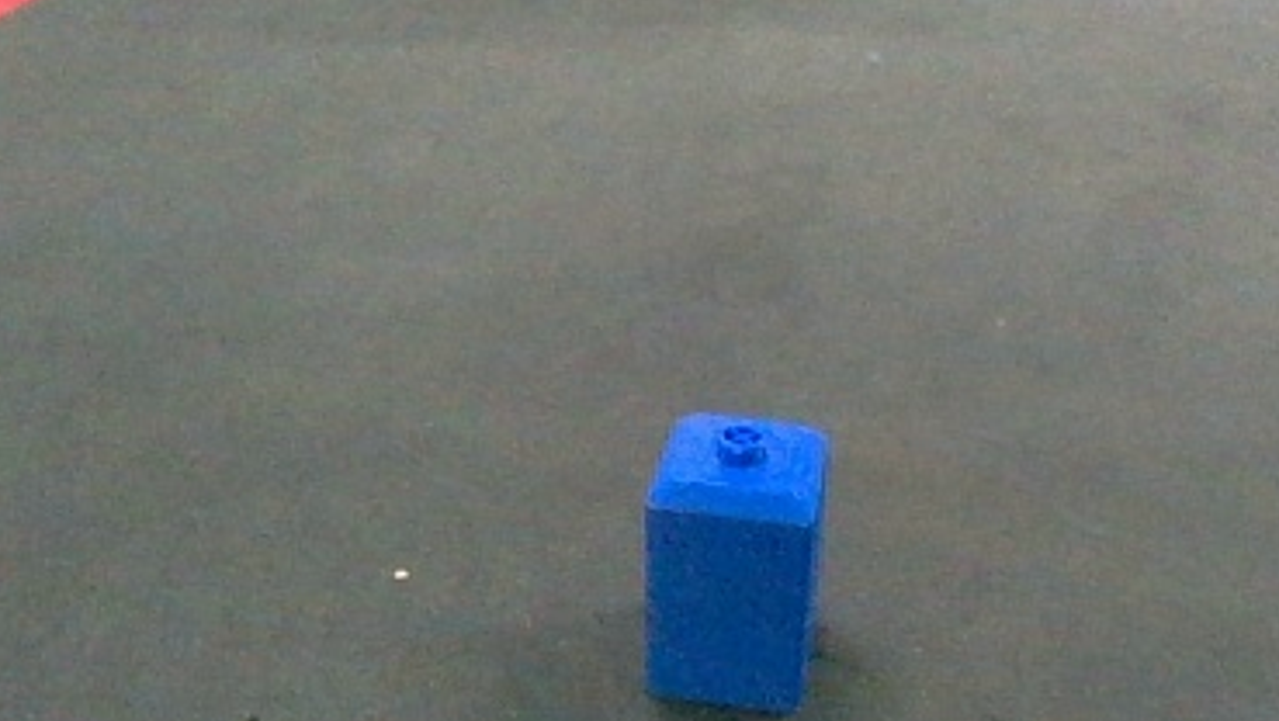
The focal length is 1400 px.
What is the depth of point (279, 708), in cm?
39.7
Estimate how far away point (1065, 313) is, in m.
0.643
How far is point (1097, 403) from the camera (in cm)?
57.0
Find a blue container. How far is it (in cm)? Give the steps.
Location: (733, 504)
Edge pixels: (719, 705), (742, 421)
Size in the image = sqrt((742 - 719)^2 + (705 - 421)^2) = 285 px
True size: about 8.3 cm
Distance = focal length * true size / size in the image = 1400 * 8.3 / 285 = 40.8 cm
